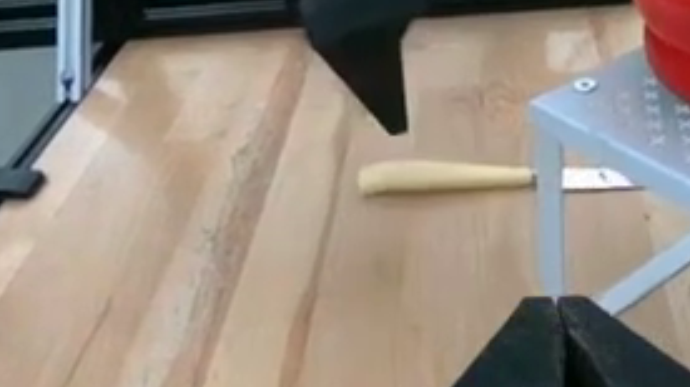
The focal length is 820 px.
From the look of it, the cream handle seen at [447, 179] is 51 cm from the camera.
The camera is separated from the spot at [513, 232] by 47 cm.
Of the spot at [61, 59] and the spot at [16, 380], the one with the larger depth is the spot at [61, 59].
From the lens, the spot at [217, 104] is about 65 cm away.
Between the spot at [237, 152] and the spot at [171, 59], the one closer to the camera is the spot at [237, 152].
The spot at [53, 257] sits 52 cm from the camera.
